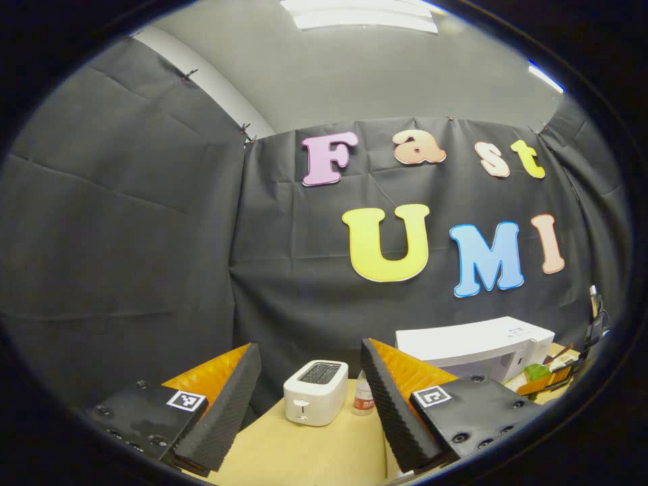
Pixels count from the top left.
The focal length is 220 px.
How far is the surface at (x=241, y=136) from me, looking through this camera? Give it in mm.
The surface at (x=241, y=136) sits about 1100mm away.

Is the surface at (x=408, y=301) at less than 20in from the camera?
no

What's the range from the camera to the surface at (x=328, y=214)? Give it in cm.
Maybe 91cm.

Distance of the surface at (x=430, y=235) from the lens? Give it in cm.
About 79cm from the camera.

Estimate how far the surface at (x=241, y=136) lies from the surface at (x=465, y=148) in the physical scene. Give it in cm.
Estimated: 127cm.

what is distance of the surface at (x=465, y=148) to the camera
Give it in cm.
Maybe 83cm.

